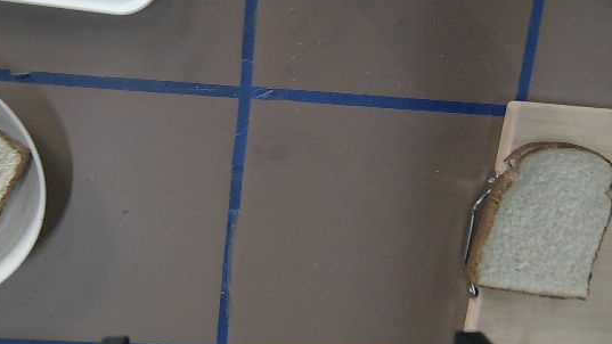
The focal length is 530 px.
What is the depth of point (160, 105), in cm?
43.8
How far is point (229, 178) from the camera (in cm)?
45.4
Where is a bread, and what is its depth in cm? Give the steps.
Location: (545, 215)
Edge pixels: (523, 292), (564, 143)
Apparent span = sqrt((564 - 523)**2 + (292 - 143)**2) = 155 px
True span ~ 13.3 cm
Distance from the camera = focal length * true span / apparent span = 530 * 13.3 / 155 = 45.5 cm
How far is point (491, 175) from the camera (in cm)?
46.8
